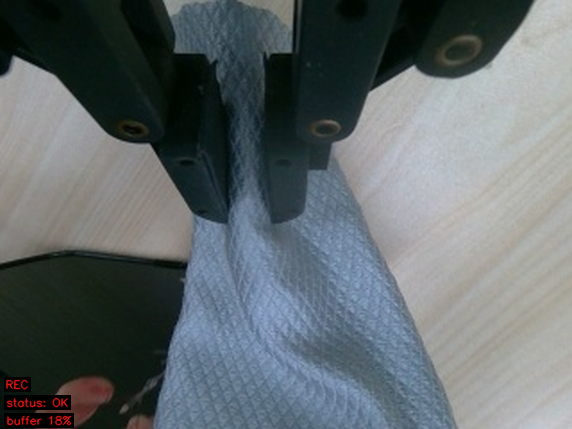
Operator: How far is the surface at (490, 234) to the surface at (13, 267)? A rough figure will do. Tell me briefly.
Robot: Estimated: 21cm.
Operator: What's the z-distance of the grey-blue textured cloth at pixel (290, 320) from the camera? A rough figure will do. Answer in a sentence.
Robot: The depth is 9cm.
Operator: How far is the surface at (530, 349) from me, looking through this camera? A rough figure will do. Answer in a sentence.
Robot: The surface at (530, 349) sits about 17cm away.
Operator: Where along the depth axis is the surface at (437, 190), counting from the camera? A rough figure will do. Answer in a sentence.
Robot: The camera is 16cm from the surface at (437, 190).
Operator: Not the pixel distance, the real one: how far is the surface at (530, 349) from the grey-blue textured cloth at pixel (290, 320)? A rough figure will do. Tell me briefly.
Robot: Best guess: 14cm.
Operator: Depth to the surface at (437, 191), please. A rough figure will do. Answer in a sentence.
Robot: The surface at (437, 191) sits about 16cm away.
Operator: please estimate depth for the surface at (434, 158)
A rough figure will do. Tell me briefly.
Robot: 16cm.
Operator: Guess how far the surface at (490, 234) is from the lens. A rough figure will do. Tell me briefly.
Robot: Roughly 16cm.
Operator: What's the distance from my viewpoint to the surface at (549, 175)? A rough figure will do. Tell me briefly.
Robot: About 15cm.
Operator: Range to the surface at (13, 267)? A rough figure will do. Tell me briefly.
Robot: Somewhere near 17cm.
